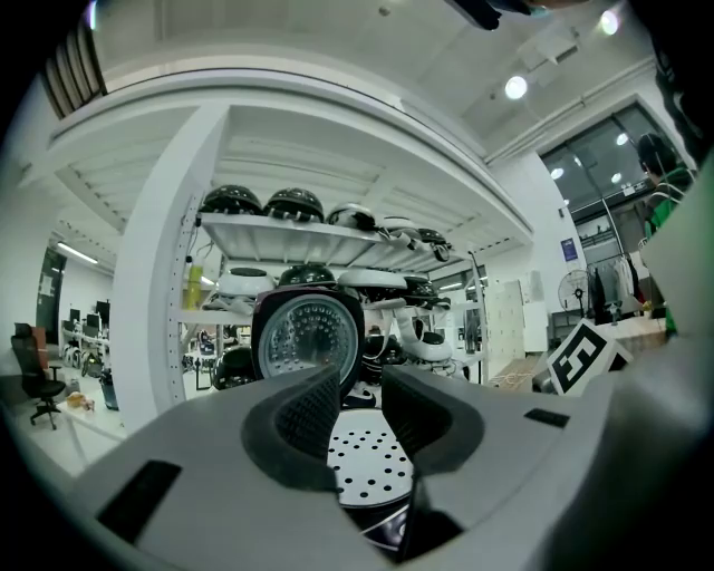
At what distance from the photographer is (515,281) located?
10.066 feet

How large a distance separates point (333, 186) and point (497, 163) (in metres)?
5.05

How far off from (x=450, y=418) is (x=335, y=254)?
3.809 feet

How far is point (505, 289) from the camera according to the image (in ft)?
10.72

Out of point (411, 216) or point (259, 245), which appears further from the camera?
point (411, 216)

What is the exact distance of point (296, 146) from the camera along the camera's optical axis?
1.22 metres

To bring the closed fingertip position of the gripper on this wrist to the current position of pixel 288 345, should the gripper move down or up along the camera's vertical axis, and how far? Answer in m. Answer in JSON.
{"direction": "down", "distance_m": 0.068}

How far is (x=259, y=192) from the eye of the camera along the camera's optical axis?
167.4 cm

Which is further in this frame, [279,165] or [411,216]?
[411,216]

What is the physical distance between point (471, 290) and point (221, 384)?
5.62 meters

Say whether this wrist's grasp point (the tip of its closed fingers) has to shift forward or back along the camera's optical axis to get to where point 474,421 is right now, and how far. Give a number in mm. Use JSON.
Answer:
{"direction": "back", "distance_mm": 67}

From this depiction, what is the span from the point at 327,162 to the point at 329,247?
108.8cm

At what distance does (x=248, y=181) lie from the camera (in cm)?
147.7

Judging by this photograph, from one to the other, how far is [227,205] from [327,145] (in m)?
0.90

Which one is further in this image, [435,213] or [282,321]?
[435,213]

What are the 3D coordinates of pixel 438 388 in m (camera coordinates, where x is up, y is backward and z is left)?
(-0.051, -0.069, -0.038)

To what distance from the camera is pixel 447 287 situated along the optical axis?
531.1cm

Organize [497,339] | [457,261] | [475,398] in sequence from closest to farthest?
[475,398], [457,261], [497,339]

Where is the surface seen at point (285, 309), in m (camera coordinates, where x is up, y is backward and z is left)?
(-0.049, -0.299, 0.140)

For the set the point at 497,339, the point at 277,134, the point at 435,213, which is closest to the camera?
the point at 277,134

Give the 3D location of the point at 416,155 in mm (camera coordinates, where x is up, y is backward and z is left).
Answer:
(1045, -1145, -464)

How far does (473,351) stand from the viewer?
1175 mm

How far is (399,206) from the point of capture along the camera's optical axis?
89.14 inches

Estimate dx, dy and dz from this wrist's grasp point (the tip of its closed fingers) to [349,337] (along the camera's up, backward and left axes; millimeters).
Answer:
(-79, -291, 32)

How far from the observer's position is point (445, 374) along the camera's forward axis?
917 millimetres

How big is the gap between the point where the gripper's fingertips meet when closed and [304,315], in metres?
0.25

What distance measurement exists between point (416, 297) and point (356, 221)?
0.55 meters
